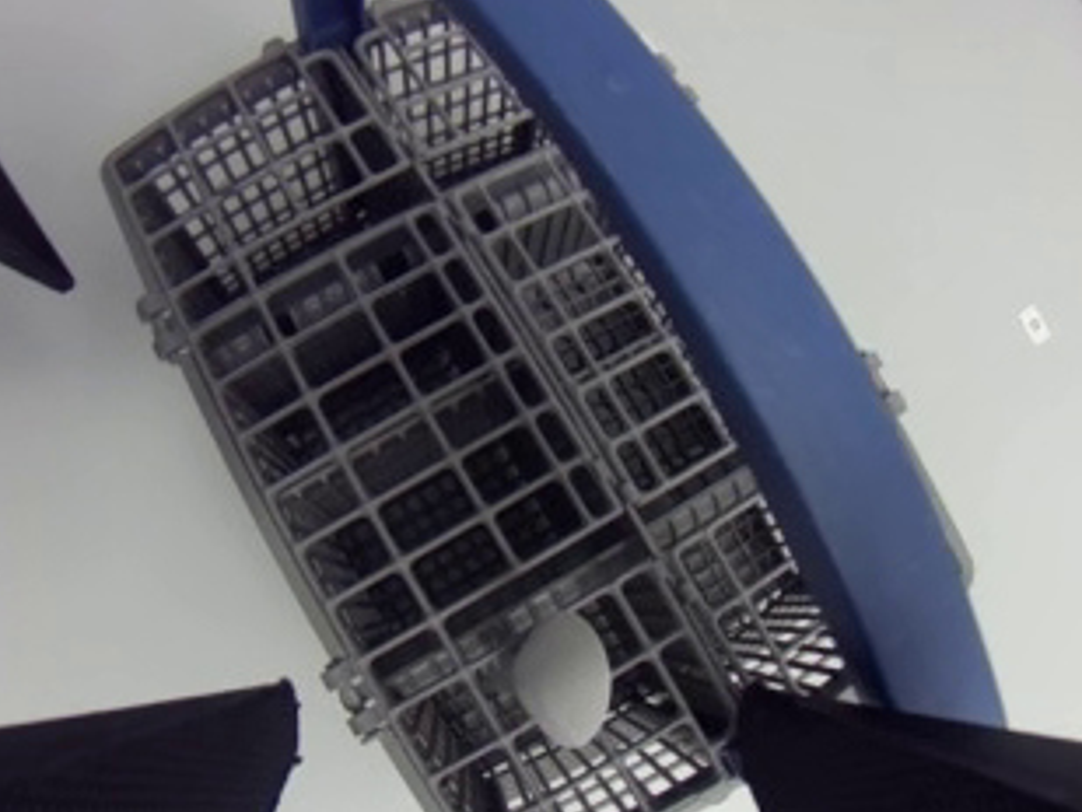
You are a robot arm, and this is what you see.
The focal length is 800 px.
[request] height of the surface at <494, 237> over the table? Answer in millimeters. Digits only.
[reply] 121
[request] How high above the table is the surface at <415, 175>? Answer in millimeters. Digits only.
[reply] 122
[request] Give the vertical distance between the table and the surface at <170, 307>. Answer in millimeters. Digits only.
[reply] 120
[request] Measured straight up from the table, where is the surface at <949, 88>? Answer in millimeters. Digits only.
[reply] 0
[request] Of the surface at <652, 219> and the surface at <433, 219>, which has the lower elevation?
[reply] surface at <433, 219>
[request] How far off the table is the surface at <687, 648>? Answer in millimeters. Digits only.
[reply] 114
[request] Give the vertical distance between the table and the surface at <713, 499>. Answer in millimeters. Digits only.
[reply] 120
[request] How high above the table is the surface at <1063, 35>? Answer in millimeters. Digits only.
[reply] 0
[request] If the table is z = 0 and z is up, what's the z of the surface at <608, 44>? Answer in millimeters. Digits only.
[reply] 219
